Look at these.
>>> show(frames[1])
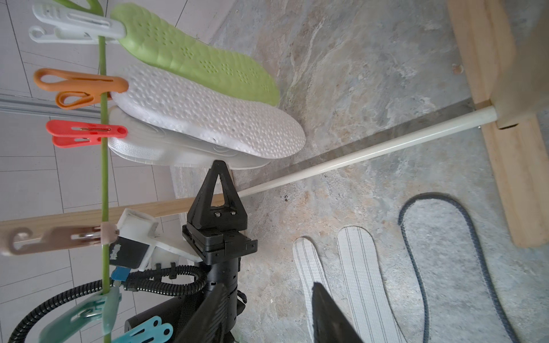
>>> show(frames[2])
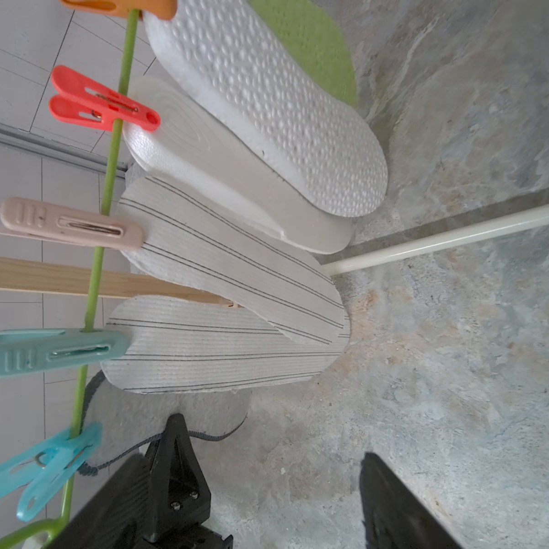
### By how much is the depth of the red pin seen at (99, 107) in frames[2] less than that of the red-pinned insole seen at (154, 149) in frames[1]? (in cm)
5 cm

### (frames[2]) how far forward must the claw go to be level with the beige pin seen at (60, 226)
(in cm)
8 cm

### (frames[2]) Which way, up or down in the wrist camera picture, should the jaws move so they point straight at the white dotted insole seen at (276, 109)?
up

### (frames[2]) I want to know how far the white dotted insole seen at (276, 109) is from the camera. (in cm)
19 cm

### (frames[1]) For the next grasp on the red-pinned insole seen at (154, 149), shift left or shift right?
left

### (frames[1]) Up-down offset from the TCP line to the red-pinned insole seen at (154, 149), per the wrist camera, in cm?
3 cm up

